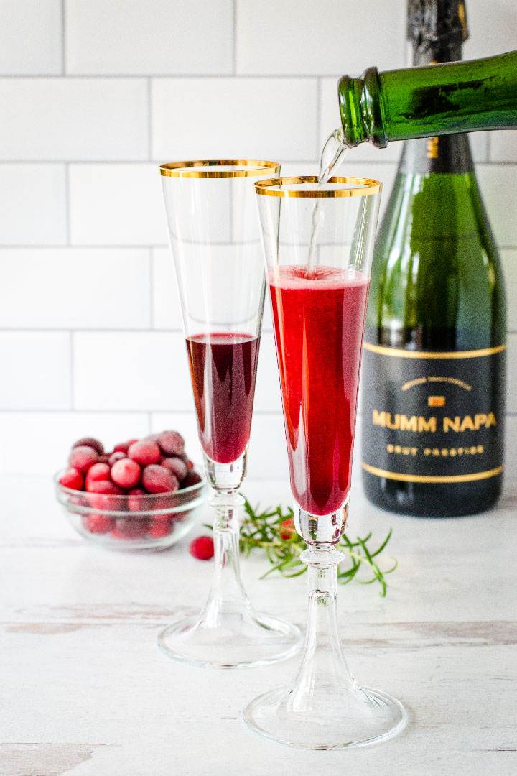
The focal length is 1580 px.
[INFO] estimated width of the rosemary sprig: 4 cm
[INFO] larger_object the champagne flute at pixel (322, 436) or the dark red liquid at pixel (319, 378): The champagne flute
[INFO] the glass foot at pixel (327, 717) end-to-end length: 7 cm
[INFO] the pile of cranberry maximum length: 7 cm
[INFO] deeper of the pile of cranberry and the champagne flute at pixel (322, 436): The pile of cranberry
